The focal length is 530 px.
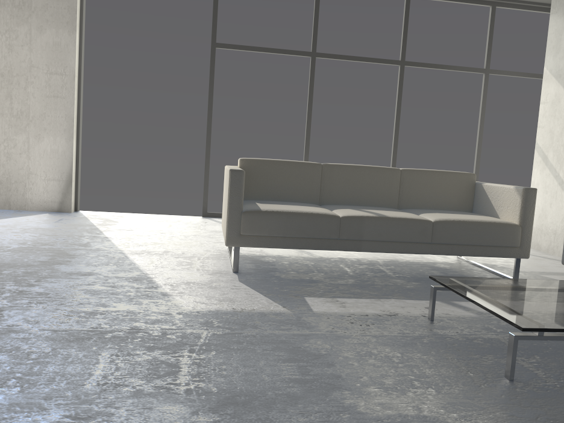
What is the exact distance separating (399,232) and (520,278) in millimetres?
957

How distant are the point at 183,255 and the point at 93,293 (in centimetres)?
103

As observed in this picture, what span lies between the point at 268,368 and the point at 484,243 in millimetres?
1997

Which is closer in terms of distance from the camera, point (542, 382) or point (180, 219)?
point (542, 382)

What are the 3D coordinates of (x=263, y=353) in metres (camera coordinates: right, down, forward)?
(-0.06, 0.49, 1.85)

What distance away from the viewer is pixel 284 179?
3.63 m

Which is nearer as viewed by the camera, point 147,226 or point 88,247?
point 88,247

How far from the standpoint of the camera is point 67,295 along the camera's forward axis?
239cm

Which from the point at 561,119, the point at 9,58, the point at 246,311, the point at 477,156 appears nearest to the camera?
the point at 246,311

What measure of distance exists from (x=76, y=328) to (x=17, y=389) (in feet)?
1.68

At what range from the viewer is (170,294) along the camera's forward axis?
8.25ft

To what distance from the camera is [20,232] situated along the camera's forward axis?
393cm

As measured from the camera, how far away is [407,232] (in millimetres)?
3155

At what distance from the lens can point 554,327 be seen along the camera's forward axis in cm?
173

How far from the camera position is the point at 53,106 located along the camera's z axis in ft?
16.6

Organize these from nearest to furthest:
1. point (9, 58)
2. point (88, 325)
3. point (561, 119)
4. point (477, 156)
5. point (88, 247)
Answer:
point (88, 325), point (88, 247), point (561, 119), point (9, 58), point (477, 156)

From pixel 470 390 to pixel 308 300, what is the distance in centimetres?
104

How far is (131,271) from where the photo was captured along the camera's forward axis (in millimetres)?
2933

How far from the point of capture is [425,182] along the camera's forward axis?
3.77 meters

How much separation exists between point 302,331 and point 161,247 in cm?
185

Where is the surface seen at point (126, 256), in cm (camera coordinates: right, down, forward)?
(-96, 28, 332)

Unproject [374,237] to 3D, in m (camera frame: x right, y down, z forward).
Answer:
(0.54, 0.15, 3.13)
